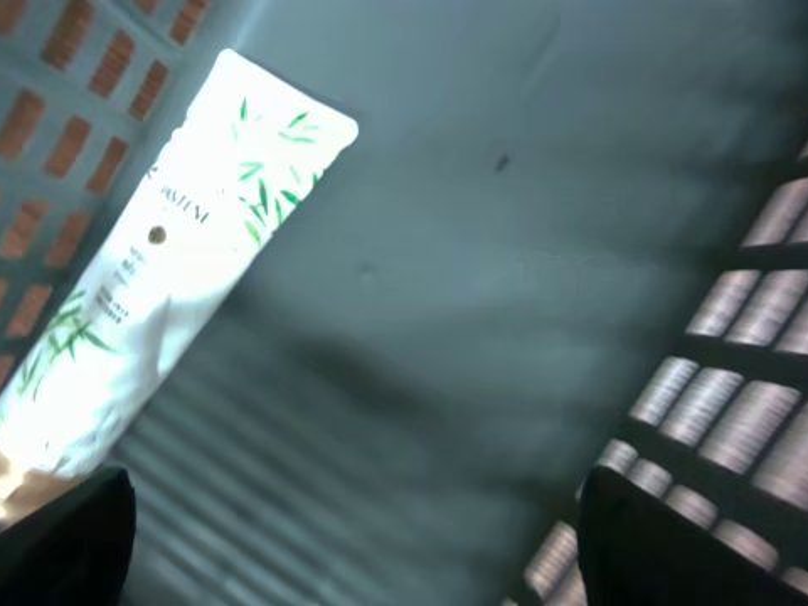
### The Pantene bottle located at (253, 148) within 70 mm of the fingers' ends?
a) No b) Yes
a) No

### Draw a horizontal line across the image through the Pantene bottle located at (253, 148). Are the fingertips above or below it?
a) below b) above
a) below

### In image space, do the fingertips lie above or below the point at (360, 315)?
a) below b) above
a) below

